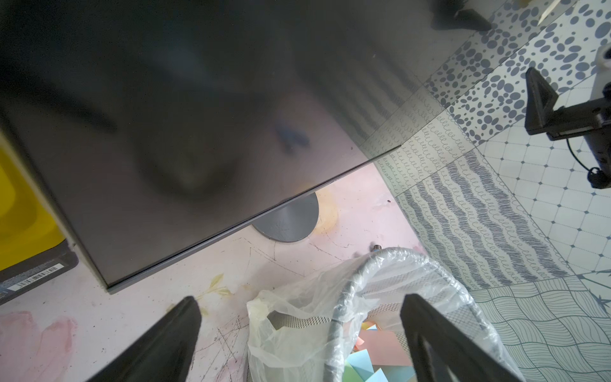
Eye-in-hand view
Say whether the sticky note seen at (387, 353) is left of the gripper. Answer yes or no.
=> No.
camera to the sticky note seen at (387, 353) distance pls
=> 280 mm.
how about the sticky note seen at (387, 353), up or down from the gripper axis in the gripper cam?
=> Down.
